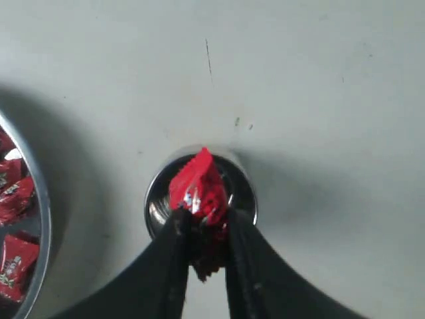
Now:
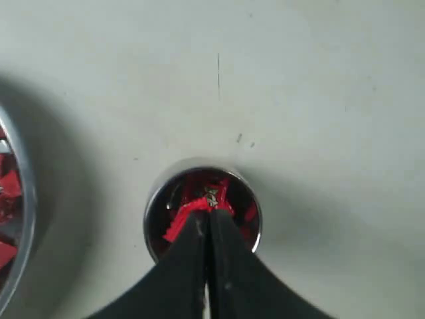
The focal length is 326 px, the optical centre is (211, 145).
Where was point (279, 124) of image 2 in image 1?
[273, 103]
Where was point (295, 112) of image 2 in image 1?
[289, 89]
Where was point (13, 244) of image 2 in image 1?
[36, 242]
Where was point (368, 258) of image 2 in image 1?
[377, 225]
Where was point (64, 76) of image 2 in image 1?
[62, 82]
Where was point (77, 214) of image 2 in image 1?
[91, 210]
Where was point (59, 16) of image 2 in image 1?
[50, 24]
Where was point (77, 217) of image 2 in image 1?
[91, 212]
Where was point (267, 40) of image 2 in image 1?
[252, 20]
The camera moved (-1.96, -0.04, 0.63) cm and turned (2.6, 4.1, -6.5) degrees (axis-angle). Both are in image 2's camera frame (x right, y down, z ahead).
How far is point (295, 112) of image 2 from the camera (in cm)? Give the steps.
In image 1: (289, 89)
Lens distortion: small
Corrected for the turn = (289, 89) rotated by (-2.6, -4.1, 6.5) degrees = (269, 112)
Disparity in x = 269 - 295 = -26 px
Pixels from centre = 269 - 211 = 58 px
Depth = (focal length * move right - pixels from centre * move ahead) / disparity = (326 * (-1.96) - 58 * 0.63) / (-26) = (-638.96 - 36.54) / (-26) = -675.5 / (-26) = 26.0 cm
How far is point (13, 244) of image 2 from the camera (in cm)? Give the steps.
In image 1: (36, 242)
Lens distortion: small
Corrected for the turn = (36, 242) rotated by (-2.6, -4.1, 6.5) degrees = (-9, 240)
Disparity in x = -9 - 13 = -22 px
Pixels from centre = -9 - 211 = -220 px
Depth = (focal length * move right - pixels from centre * move ahead) / disparity = (326 * (-1.96) - (-220) * 0.63) / (-22) = (-638.96 - (-138.6)) / (-22) = -500.36 / (-22) = 22.7 cm
